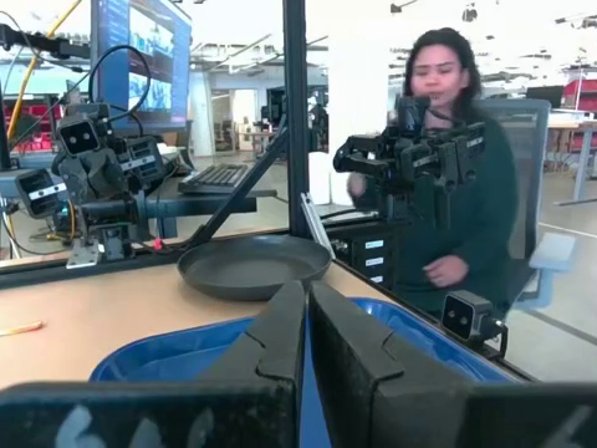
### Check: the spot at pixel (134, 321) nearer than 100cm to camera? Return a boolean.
True

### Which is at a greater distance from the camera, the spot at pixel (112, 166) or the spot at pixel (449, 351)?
The spot at pixel (112, 166), by depth.

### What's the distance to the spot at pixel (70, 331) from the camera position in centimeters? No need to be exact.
Depth: 56cm.

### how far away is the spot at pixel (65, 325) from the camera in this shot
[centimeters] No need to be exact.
Somewhere near 57cm.

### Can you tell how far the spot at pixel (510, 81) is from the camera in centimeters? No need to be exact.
Around 521cm.

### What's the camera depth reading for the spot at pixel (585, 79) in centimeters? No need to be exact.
That's 516cm.

